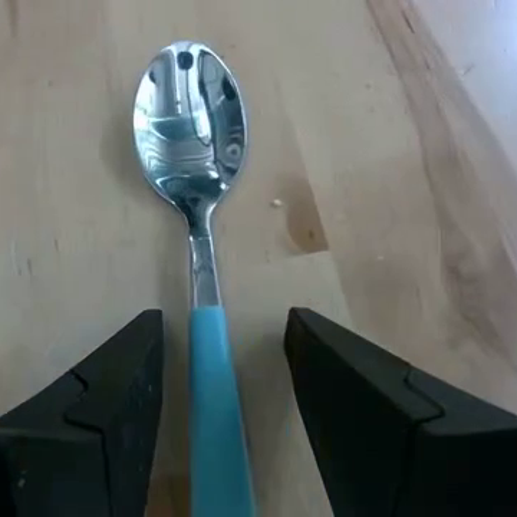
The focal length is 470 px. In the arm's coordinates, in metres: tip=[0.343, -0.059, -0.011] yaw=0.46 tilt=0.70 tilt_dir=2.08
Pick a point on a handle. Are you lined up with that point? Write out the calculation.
Handle: pixel (208, 402)
Going straight down, the gripper lands at: (238, 337)
Offset right in the picture ≈ -0.007 m
Offset up in the picture ≈ -0.016 m
Picture right, in the arm's axes = (cos(yaw), sin(yaw)) = (cos(0.46), sin(0.46)) = (0.896, 0.444)
Picture up, in the arm's axes = (-sin(yaw), cos(yaw)) = (-0.444, 0.896)
Move = offset right × picture right + offset up × picture up = -0.007 × (0.896, 0.444) + (-0.016) × (-0.444, 0.896) = (0.001, -0.017) m
New position = tip + move = (0.343, -0.059) + (0.001, -0.017) = (0.344, -0.076) m
Distance to move = √(0.001² + (-0.017)²) = 0.017 m
Lined up (within 0.02 m)? 0.017 < 0.02, so yes
